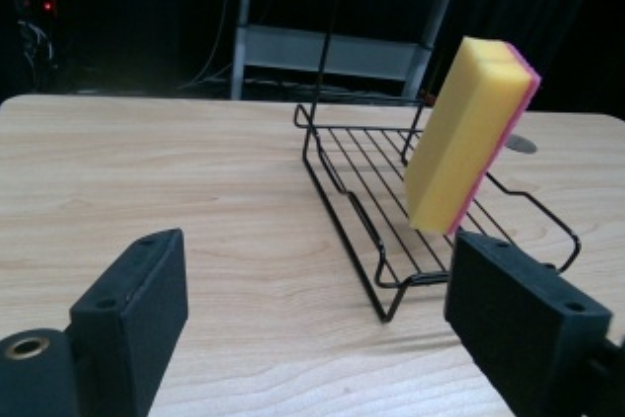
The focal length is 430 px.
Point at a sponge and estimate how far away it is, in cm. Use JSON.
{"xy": [491, 83], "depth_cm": 22.5}
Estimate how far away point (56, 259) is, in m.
0.27
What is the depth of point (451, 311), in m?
0.10
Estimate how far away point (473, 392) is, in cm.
24.2
